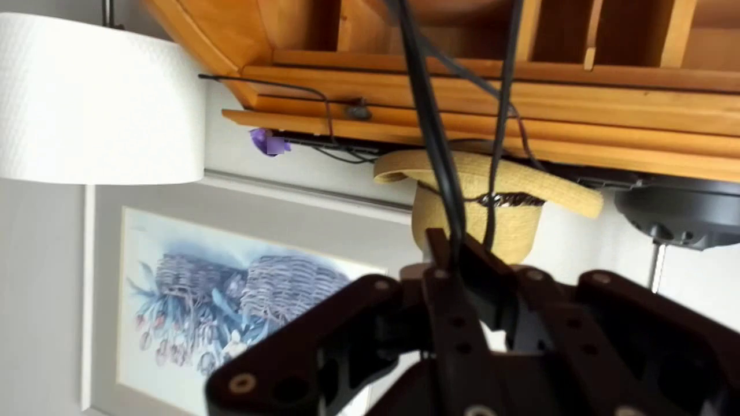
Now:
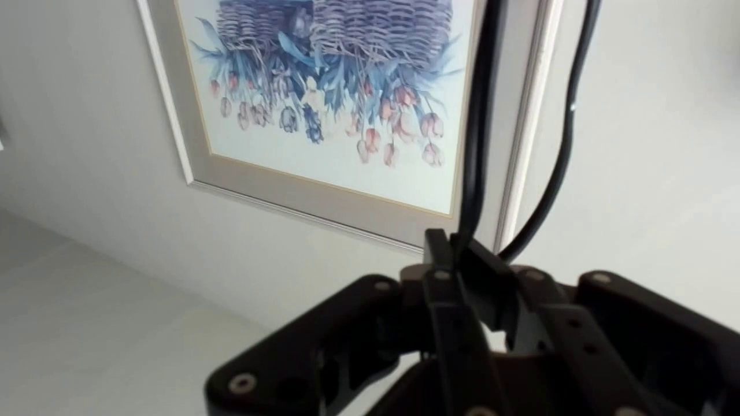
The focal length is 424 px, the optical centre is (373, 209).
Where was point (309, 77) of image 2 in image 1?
[234, 331]
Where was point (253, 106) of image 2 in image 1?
[174, 345]
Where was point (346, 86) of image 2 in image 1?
hidden
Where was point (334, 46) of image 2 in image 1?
[261, 310]
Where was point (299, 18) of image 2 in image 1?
[234, 282]
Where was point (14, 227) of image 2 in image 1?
out of view
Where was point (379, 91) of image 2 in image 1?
hidden
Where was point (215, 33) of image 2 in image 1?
[152, 276]
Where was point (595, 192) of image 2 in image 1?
out of view
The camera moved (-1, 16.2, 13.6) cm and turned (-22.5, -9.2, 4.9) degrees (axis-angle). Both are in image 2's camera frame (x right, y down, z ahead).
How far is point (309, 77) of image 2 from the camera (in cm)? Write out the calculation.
Match in image 1: (234, 331)
Lens distortion: small
Without the rotation = (234, 331) rotated by (22.5, 9.2, -4.9) degrees = (314, 167)
Parallax in y = 167 − 77 = 90 px
Pixels from centre = 167 − 209 = -42 px
Depth = (focal length × move down − pixels from centre × move ahead) / parallax = (424 × 16.2 − (-42) × 13.6) / 90 = (6868.8 − (-571.2)) / 90 = 7440 / 90 = 82.7 cm
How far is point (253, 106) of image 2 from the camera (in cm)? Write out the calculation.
Match in image 1: (174, 345)
Lens distortion: small
Without the rotation = (174, 345) rotated by (22.5, 9.2, -4.9) degrees = (264, 183)
Parallax in y = 183 − 106 = 77 px
Pixels from centre = 183 − 209 = -26 px
Depth = (focal length × move down − pixels from centre × move ahead) / parallax = (424 × 16.2 − (-26) × 13.6) / 77 = (6868.8 − (-353.6)) / 77 = 7222.4 / 77 = 93.8 cm
